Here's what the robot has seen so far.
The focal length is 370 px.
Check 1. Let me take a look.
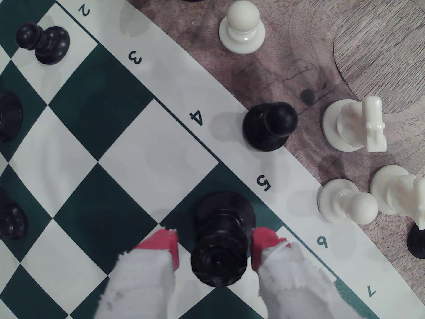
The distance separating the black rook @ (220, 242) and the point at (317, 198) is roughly 61 mm.
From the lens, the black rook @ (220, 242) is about 101 mm away.
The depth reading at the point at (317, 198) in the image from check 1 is 146 mm.
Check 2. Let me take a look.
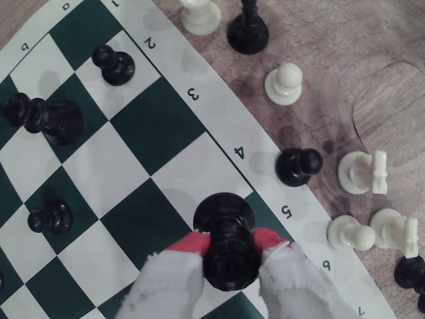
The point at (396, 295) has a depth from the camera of 174 mm.
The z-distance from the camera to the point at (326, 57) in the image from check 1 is 142 mm.
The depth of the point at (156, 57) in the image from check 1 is 146 mm.
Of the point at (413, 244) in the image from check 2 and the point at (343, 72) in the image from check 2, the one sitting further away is the point at (343, 72) in the image from check 2.
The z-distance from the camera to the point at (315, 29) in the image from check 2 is 182 mm.
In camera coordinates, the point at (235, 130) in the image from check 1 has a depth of 146 mm.
